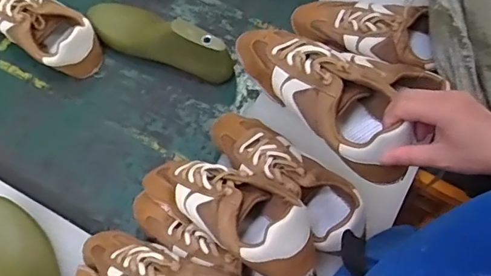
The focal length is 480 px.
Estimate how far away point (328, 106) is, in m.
0.481
